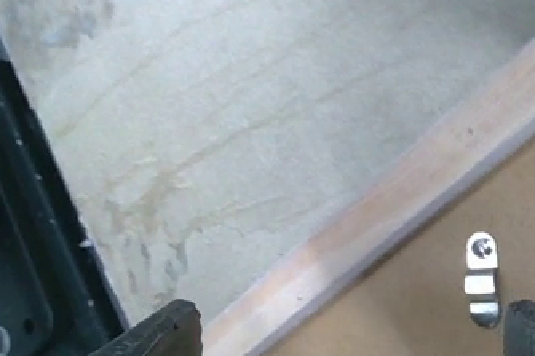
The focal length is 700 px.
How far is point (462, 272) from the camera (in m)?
0.174
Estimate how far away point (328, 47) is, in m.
0.208
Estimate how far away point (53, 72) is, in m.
0.280
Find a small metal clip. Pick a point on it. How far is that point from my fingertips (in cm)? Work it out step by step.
Where the fingertips would meet: at (351, 314), depth ≈ 15.0 cm
Small metal clip: at (479, 254), depth ≈ 17.1 cm
Ahead = object depth - fingertip depth = 17.1 - 15.0 = 2.1 cm
Right of the fingertips ≈ 3.1 cm
Down from the fingertips ≈ -1.2 cm
Straight-line distance = √(ahead² + right² + down²) = √(2.1² + 3.1² + (-1.2)²) = 3.9 cm
